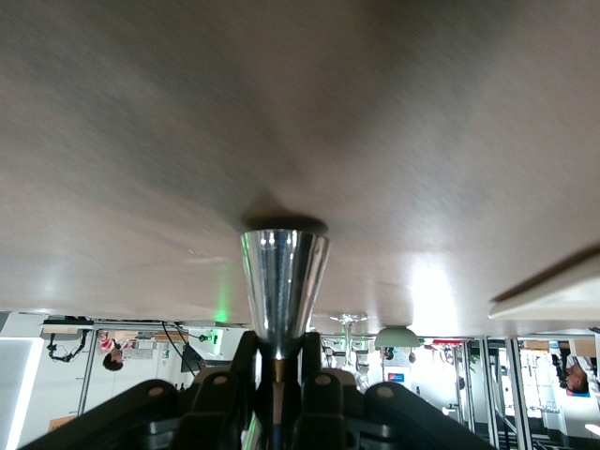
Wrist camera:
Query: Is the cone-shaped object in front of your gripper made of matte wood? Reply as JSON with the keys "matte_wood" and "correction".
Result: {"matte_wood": false, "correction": "The cone-shaped object is shiny, silver-coloured metal."}
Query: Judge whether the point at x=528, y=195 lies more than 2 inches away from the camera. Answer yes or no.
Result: yes
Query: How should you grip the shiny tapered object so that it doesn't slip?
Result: Hold it at its narrow part with a firm, even grip, since its smooth, sloping sides could slide out of the fingers.
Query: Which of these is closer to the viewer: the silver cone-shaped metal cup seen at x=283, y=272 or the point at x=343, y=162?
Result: It looks like the point at x=343, y=162 is nearer.
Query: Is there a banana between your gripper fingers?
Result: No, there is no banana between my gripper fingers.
